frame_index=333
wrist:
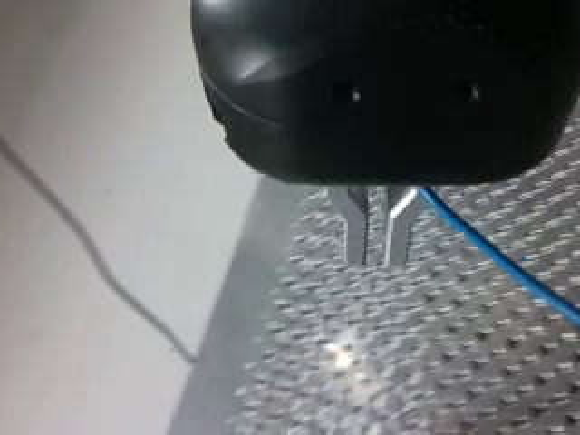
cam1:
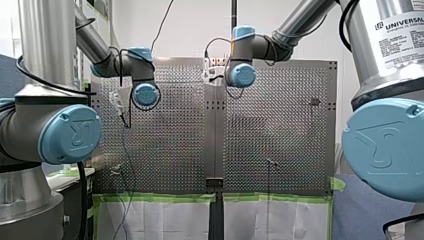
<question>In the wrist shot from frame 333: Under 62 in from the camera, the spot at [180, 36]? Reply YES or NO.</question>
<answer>YES</answer>
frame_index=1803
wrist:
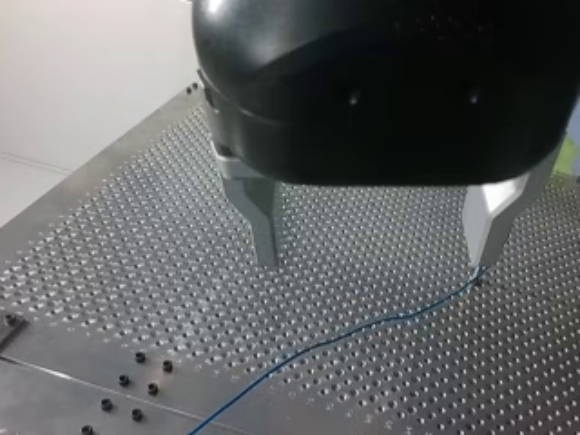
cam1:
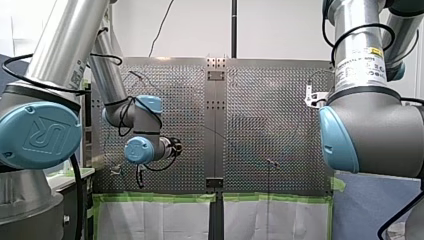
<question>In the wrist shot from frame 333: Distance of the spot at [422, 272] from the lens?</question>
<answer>about 15.7 in</answer>
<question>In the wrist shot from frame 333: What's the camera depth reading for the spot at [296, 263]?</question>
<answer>about 17.4 in</answer>
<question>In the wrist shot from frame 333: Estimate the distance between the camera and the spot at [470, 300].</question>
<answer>about 14.8 in</answer>
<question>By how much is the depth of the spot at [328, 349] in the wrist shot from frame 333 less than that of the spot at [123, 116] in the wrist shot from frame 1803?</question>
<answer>56.8 in</answer>
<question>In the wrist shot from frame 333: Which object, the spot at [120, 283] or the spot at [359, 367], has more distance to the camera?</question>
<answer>the spot at [120, 283]</answer>
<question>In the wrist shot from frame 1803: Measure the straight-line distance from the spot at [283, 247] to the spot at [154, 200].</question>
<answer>about 7.9 in</answer>
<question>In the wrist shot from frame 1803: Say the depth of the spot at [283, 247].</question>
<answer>about 29.1 in</answer>
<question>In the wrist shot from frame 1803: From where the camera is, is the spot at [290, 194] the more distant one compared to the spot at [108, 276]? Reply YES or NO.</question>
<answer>YES</answer>
